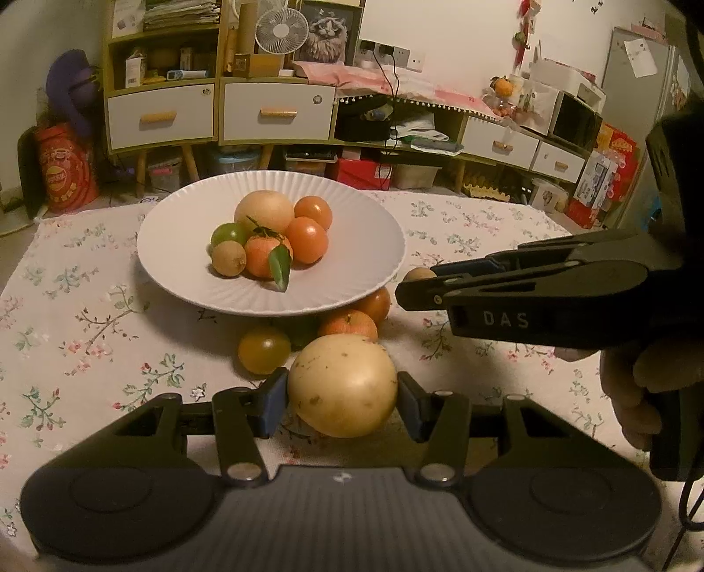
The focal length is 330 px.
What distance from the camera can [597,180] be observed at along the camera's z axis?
135.3cm

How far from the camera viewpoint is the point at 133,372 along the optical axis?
17.1 centimetres

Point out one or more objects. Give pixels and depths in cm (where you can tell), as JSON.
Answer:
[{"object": "yellow-green tomato", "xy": [264, 350], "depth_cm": 18.3}, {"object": "orange tomato", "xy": [374, 304]}, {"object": "large pale yellow fruit", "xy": [343, 385], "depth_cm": 12.6}, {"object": "white ribbed plate", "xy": [176, 273], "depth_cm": 20.0}, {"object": "tangerine", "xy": [348, 324], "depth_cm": 19.7}]

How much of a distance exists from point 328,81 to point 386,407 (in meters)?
1.09

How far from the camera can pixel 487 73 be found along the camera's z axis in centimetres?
121.8

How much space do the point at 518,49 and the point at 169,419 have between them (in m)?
1.97

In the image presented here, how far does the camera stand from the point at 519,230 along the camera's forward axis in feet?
1.38

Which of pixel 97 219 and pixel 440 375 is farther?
pixel 97 219

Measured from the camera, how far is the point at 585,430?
0.579 feet

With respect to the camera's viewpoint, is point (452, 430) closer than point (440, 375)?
Yes

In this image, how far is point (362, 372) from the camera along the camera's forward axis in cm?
12.9

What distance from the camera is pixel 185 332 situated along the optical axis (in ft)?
0.67

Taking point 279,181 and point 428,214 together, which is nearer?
point 279,181

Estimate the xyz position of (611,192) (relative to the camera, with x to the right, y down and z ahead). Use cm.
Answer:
(162.7, -65.6, 138.4)

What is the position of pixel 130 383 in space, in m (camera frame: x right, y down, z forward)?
(-0.128, 0.050, 0.165)

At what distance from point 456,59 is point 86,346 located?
167.9 centimetres

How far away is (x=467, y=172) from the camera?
137.3cm

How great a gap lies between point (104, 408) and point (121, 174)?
3.680 ft
